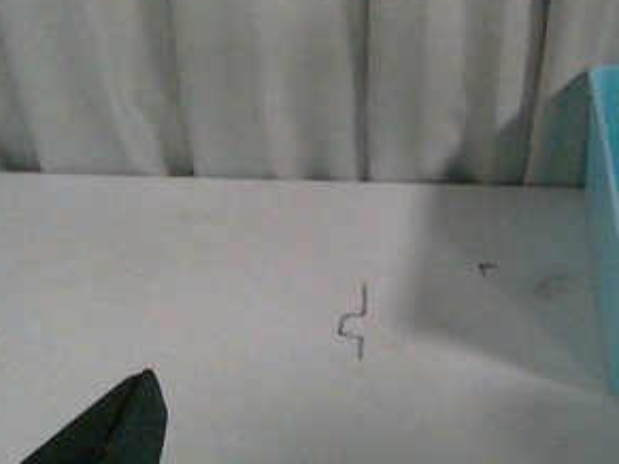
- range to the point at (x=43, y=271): 58.5 cm
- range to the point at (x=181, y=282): 56.7 cm
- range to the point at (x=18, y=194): 66.7 cm
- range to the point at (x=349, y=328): 51.9 cm
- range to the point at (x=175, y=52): 61.4 cm
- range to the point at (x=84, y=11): 59.3 cm
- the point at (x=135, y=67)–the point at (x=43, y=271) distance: 15.8 cm
